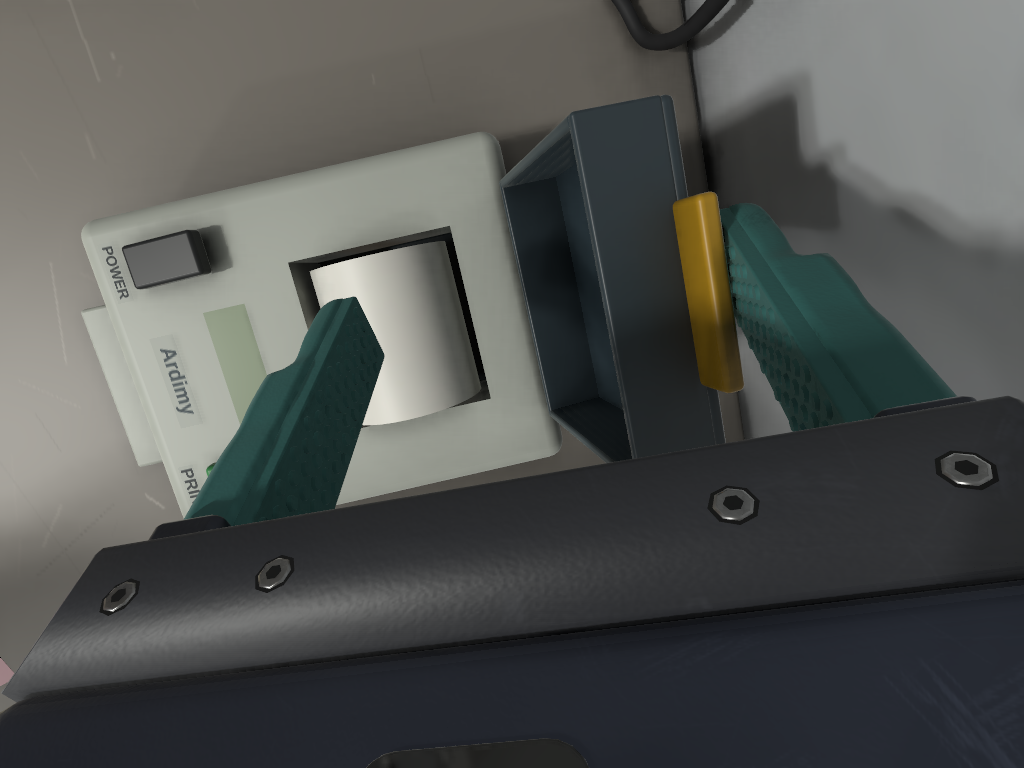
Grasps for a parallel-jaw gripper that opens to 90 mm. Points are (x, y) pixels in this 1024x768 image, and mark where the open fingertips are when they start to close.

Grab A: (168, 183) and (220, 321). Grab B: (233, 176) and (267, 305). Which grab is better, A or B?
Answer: A

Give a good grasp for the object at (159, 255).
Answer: [[154, 205], [187, 312]]

